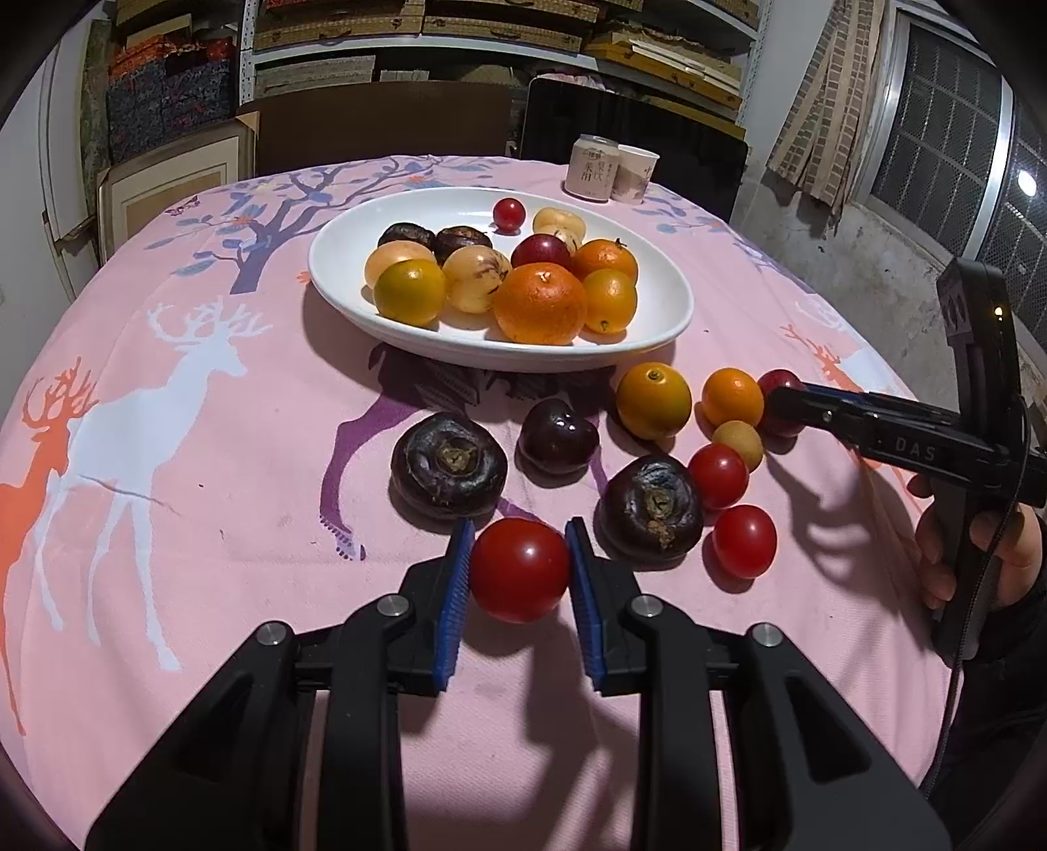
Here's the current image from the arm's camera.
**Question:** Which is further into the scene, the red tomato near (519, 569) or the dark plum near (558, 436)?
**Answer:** the dark plum

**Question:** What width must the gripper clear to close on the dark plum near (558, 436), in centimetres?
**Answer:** 3.2 centimetres

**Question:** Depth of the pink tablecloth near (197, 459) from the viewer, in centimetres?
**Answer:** 13.9 centimetres

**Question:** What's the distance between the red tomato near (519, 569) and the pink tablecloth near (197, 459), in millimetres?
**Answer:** 152 millimetres

